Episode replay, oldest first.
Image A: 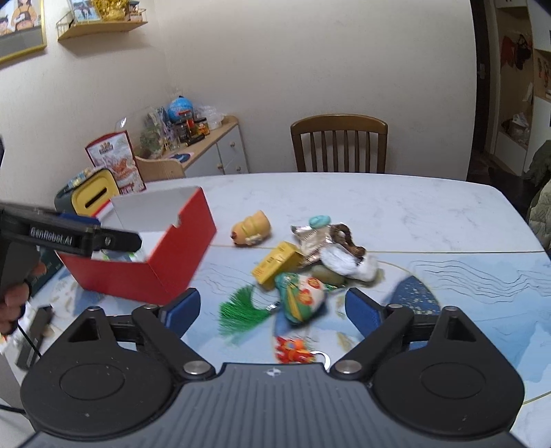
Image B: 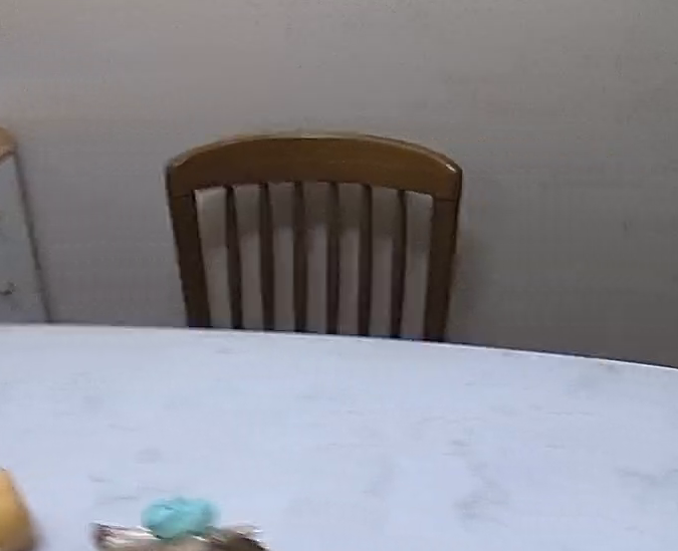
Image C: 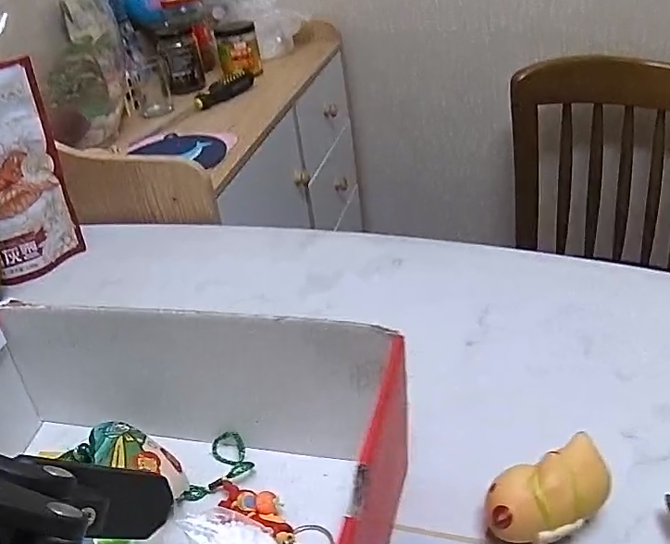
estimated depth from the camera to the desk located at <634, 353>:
50.9 cm.
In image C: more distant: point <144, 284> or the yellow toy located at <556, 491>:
Point <144, 284>.
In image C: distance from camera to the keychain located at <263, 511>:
40.9 cm.
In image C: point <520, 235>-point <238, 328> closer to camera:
Point <238, 328>.
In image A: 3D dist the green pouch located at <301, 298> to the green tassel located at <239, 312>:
10.8 cm.
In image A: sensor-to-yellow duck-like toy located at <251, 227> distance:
49.3 cm.
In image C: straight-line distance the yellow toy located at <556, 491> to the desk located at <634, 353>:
19.3 cm.
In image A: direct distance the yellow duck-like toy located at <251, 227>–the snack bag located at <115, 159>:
61.5 cm.
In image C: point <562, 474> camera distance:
37.0 cm.
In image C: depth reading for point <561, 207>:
123.6 cm.
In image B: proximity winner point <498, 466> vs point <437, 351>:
Point <498, 466>.
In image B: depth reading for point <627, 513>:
46.7 cm.
